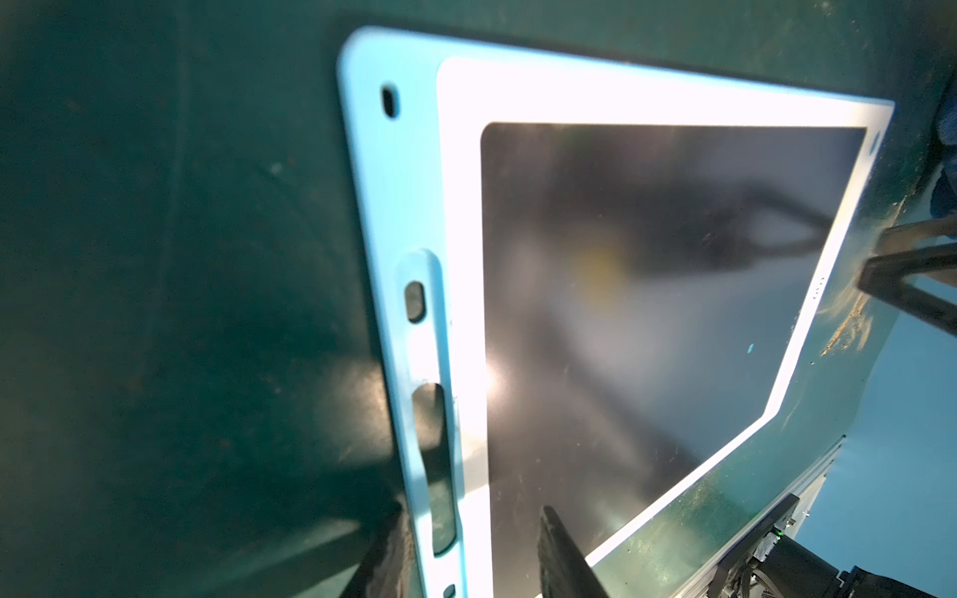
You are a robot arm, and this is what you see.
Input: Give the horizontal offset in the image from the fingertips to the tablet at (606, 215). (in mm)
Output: Right by 37 millimetres
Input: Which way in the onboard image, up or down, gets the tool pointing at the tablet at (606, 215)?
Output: Up
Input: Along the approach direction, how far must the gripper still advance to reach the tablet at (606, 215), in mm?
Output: 33 millimetres
